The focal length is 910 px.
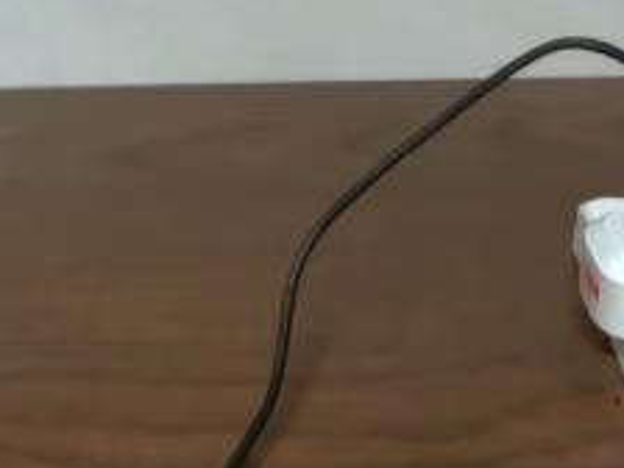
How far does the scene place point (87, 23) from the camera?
608 millimetres

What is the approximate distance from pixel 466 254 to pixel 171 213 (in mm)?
158

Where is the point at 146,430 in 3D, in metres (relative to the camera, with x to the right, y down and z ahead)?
(-0.062, 0.074, 0.350)

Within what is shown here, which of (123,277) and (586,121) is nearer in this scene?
(123,277)

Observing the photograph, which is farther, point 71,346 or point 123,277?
point 123,277

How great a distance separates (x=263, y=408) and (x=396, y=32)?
1.086 ft

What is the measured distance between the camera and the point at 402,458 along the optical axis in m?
0.329

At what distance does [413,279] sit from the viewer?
0.425 meters

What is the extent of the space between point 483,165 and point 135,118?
22.7 centimetres

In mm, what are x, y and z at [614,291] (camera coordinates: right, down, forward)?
(114, 21, 333)

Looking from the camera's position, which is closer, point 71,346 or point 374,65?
point 71,346

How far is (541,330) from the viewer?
0.387 meters

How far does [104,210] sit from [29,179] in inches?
2.49

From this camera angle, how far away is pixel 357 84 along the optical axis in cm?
61.9

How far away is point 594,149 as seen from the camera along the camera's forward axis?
52.6 cm

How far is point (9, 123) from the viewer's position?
588 mm

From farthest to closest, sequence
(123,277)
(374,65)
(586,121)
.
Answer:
(374,65) > (586,121) > (123,277)

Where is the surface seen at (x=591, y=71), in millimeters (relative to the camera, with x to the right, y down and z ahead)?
(195, -113, 613)

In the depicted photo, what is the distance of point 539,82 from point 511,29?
43 millimetres

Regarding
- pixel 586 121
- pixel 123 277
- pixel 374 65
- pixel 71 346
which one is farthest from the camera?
pixel 374 65

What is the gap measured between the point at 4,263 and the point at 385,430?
8.59 inches

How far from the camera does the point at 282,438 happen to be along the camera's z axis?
1.120 ft

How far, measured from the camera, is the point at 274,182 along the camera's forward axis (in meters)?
0.510
